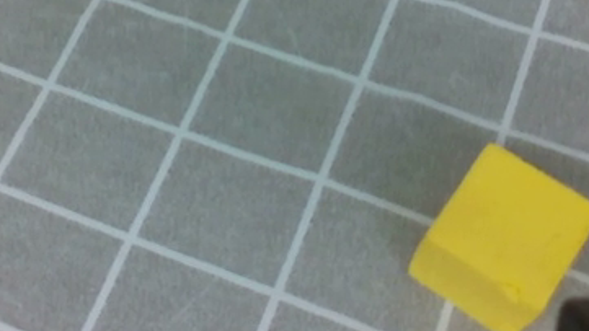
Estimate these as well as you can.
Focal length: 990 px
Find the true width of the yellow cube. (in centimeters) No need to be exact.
approximately 3 centimeters
